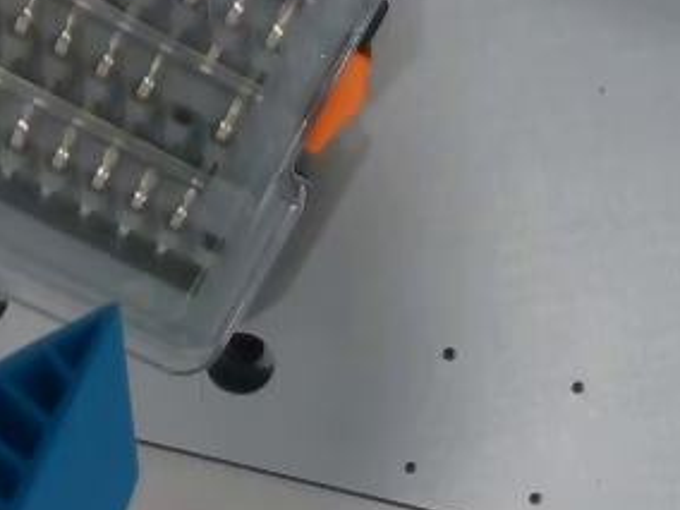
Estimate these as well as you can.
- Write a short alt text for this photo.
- A clear case of metal bits rests on a grey surface dotted with holes.
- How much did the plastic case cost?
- Can't tell from the photo.
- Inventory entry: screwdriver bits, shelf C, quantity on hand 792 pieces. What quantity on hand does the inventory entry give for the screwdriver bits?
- The entry gives 792 pieces on hand.
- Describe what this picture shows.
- A transparent case with rows of small metal bits and an orange latch lies on a grey surface with several holes, with a blue ribbed gripper finger at the lower left.
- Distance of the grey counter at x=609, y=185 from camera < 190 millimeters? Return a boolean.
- False
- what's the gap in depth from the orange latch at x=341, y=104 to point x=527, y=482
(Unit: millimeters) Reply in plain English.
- Estimated 57 millimeters.
